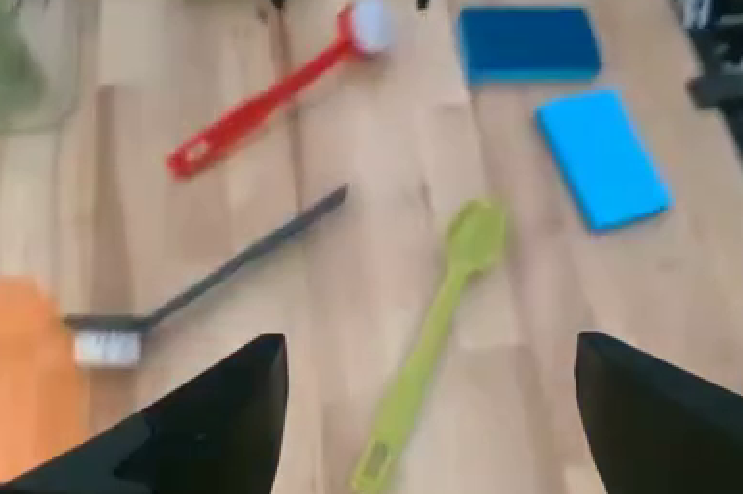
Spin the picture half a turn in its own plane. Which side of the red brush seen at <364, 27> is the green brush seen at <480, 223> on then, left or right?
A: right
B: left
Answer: B
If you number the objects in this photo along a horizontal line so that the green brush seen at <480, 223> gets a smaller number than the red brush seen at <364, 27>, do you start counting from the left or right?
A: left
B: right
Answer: B
